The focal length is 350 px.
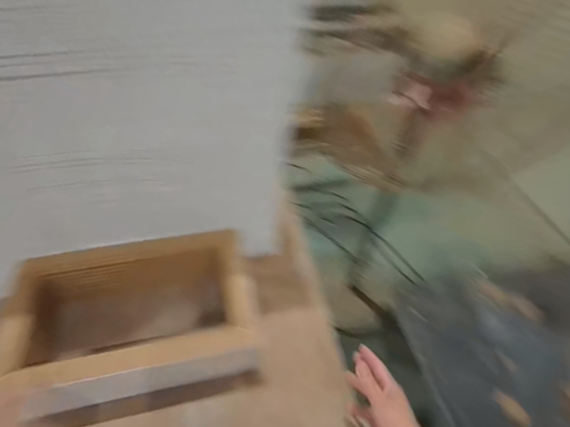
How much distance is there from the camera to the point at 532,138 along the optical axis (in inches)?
42.68

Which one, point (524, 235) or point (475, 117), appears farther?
point (475, 117)

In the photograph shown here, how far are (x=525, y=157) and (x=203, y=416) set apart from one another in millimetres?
1126

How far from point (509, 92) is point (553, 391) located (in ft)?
2.725

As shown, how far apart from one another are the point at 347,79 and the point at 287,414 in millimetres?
1207

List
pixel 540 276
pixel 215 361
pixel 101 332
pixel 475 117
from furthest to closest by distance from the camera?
pixel 475 117
pixel 540 276
pixel 101 332
pixel 215 361

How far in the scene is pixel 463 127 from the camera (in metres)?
1.228

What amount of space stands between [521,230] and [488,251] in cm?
11.8

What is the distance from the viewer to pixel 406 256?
55.77 inches

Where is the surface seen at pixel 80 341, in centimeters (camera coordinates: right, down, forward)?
(-40.4, 25.4, 68.1)

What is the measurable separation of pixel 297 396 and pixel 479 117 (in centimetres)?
105.2

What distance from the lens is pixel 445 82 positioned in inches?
31.92

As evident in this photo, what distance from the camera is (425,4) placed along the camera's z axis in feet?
2.048

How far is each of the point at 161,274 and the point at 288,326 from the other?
28.6cm

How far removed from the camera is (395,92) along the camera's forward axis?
1322mm

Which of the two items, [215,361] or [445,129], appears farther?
[445,129]

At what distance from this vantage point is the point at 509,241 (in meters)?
1.100

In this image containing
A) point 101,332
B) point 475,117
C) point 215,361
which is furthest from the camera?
point 475,117

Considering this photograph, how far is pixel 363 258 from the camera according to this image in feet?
5.030

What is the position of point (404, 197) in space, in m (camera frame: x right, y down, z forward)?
(0.471, -0.064, 1.423)

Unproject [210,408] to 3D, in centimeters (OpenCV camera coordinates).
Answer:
(-13.2, 34.1, 61.4)

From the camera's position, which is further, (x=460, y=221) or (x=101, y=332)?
(x=460, y=221)

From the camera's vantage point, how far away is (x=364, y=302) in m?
1.521
